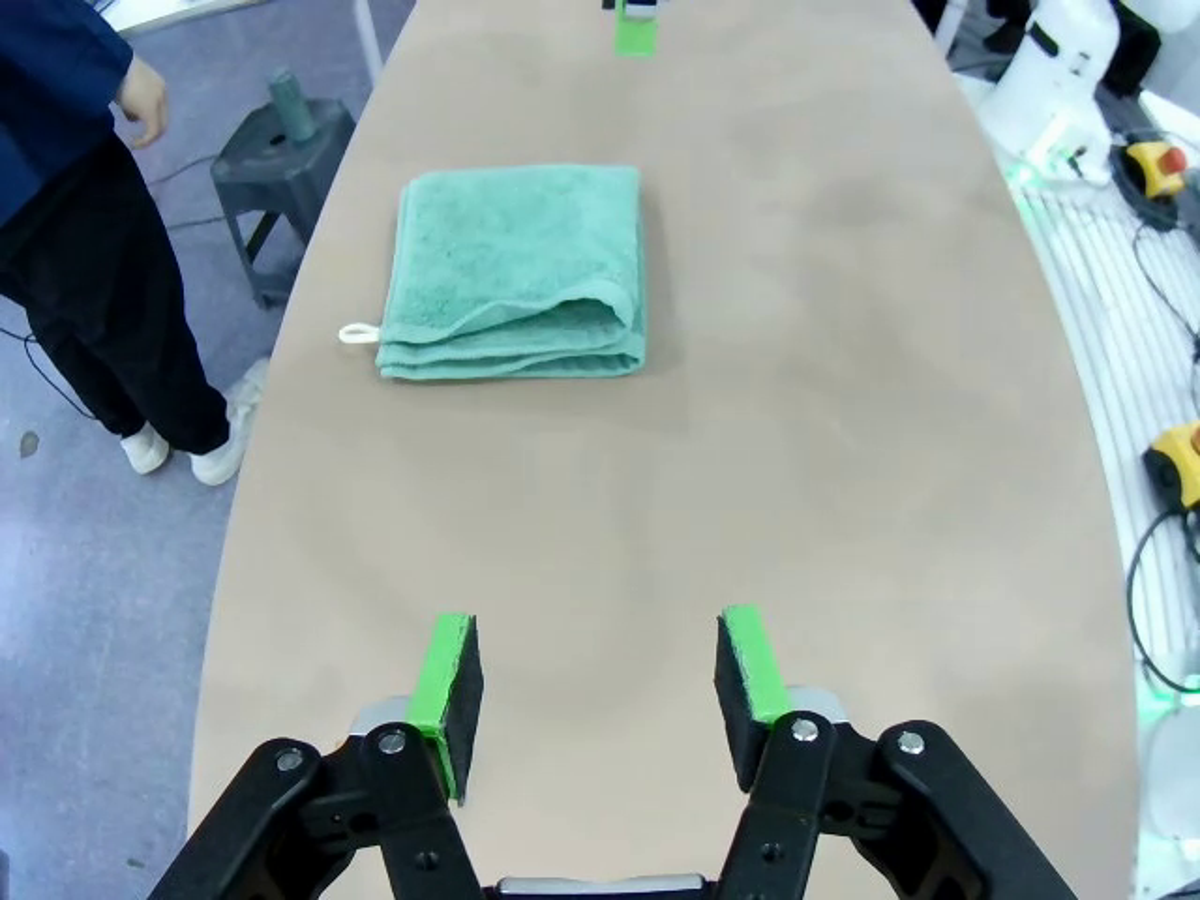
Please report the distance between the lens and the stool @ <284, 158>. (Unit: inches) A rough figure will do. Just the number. 46
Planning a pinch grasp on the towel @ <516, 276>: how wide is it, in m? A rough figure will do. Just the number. 0.17
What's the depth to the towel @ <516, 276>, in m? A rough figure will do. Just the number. 0.44
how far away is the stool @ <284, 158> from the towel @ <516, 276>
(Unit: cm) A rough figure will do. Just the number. 104
